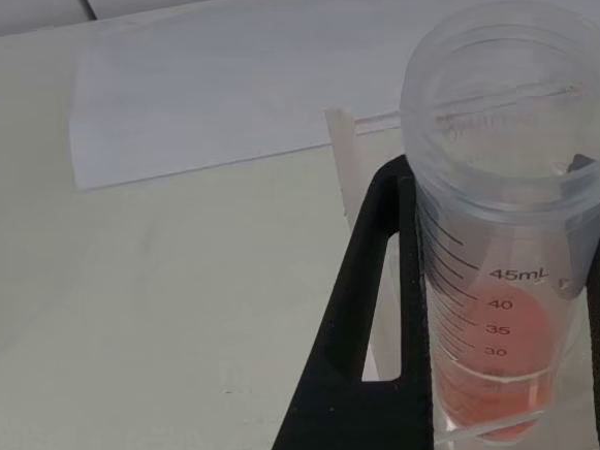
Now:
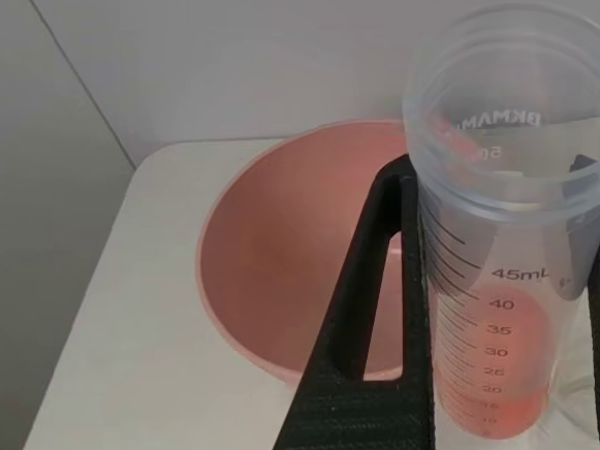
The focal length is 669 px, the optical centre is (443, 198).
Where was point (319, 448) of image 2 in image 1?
on the gripper
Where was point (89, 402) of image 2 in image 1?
out of view
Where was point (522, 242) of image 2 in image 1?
moved
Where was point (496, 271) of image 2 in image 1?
moved
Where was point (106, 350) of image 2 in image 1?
out of view
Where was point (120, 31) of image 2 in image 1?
out of view
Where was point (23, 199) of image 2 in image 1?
out of view
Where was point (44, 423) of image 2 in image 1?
out of view
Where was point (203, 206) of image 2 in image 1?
out of view
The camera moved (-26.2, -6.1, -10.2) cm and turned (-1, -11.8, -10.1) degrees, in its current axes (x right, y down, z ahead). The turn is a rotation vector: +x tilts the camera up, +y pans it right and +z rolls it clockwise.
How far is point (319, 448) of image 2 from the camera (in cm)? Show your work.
In image 1: it moves with the camera, so can't triangulate
Depth by eye: about 7.1 cm
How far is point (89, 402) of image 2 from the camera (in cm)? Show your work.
In image 1: out of view, so can't triangulate
Depth by eye: about 34.7 cm
